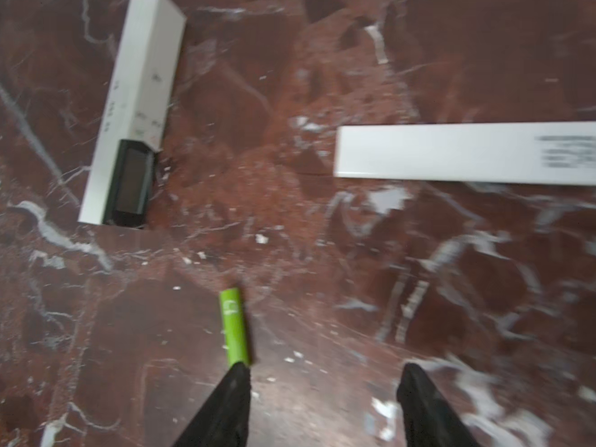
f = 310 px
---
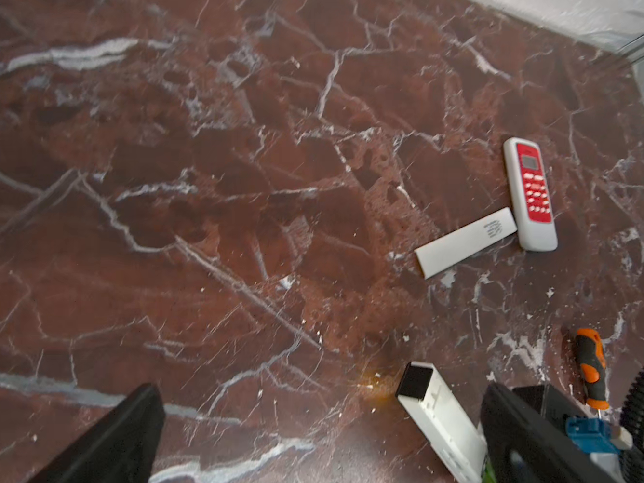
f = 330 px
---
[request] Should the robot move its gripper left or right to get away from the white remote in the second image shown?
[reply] left
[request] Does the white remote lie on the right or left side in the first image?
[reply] left
